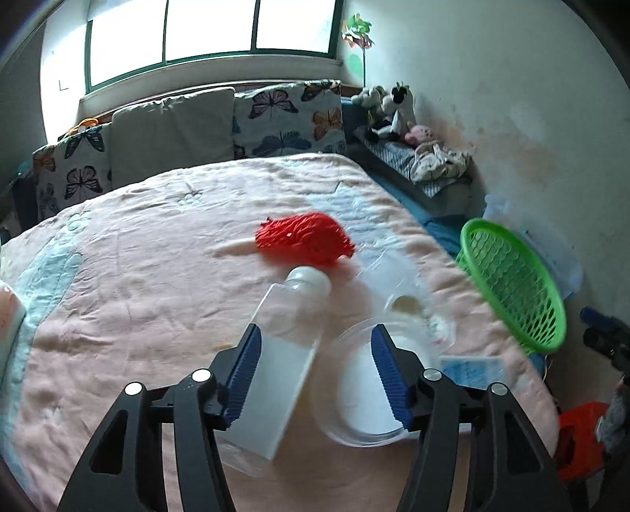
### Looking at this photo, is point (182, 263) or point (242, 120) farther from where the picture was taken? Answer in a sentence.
My answer is point (242, 120).

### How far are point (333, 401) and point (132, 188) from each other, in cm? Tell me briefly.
About 49.3 cm, straight-line.

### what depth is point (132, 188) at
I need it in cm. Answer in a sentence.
I'd say 35.9 cm.

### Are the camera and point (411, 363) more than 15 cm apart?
no

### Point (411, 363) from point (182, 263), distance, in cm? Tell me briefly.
Estimated: 25.3 cm.

